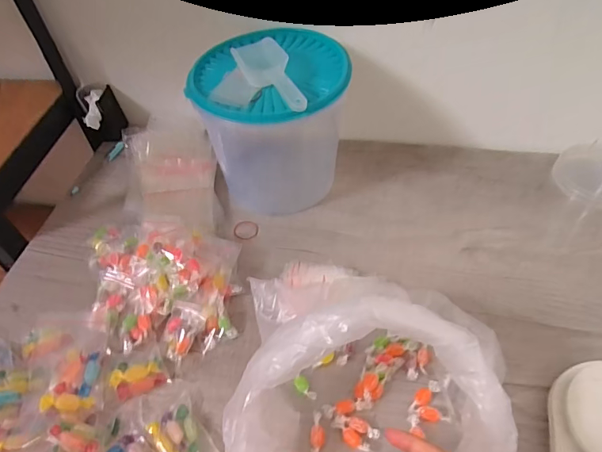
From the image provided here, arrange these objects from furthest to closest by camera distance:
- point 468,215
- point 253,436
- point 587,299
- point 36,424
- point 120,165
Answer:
point 120,165 → point 468,215 → point 587,299 → point 36,424 → point 253,436

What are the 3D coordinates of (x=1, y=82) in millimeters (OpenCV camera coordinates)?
(-549, -263, 788)

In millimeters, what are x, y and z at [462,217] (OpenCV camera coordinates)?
(229, -12, 639)

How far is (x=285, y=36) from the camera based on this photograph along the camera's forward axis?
0.640m

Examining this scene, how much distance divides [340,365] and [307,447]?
0.305 ft

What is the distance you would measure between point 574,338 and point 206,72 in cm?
55.2

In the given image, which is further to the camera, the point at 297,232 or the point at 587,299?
the point at 297,232

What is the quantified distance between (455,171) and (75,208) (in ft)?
1.977

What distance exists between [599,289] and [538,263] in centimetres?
6.9

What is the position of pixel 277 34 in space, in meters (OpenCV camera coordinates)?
(-0.035, -0.279, 0.645)

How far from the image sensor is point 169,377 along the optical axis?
501mm

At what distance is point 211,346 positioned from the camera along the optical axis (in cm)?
52.6

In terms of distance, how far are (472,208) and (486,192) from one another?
0.037 m

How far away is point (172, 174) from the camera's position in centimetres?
67.1

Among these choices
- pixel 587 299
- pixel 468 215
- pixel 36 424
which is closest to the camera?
pixel 36 424

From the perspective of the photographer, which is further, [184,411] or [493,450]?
[184,411]

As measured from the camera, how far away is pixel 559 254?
1.929ft

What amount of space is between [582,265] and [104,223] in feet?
2.167

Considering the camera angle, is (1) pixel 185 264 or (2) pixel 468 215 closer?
(1) pixel 185 264

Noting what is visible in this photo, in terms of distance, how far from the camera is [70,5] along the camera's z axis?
2.303ft

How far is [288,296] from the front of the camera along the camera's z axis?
489 millimetres

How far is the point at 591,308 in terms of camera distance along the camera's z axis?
1.748 ft

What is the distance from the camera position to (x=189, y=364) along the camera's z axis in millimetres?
514
